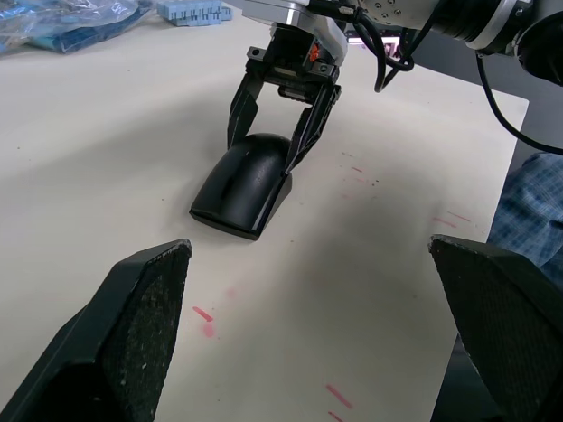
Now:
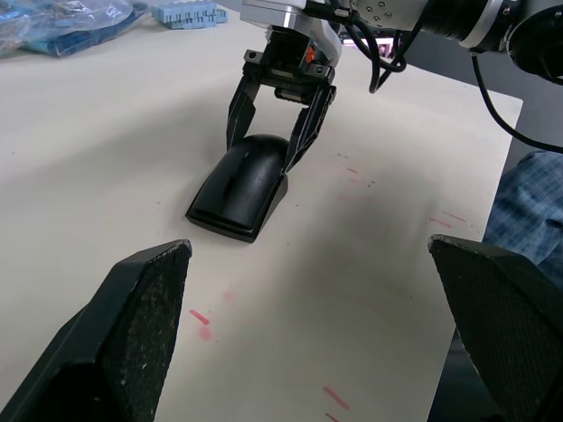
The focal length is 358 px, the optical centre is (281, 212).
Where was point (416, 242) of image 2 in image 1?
[421, 243]
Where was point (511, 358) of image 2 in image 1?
on the gripper
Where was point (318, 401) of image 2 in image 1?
[320, 400]
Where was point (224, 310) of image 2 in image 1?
[227, 308]
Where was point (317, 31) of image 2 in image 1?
[322, 28]
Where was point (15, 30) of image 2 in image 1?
[21, 25]
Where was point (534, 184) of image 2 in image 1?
[539, 185]
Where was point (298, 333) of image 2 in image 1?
[301, 332]
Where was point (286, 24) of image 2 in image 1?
[288, 22]
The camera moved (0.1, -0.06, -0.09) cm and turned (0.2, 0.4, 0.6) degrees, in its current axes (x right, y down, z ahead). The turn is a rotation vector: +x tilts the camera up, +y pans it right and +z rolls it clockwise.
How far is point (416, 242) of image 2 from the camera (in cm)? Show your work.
Same point in image 1: (421, 243)
Lens distortion: small
With the camera's turn undone = (421, 243) rotated by (-0.2, -0.4, -0.6) degrees = (418, 243)
Parallax in x = 418 - 416 = 2 px, too small to triangulate
Depth by eye ≈ 30.2 cm
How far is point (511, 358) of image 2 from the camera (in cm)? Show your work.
Same point in image 1: it moves with the camera, so can't triangulate
Depth by eye ≈ 6.9 cm
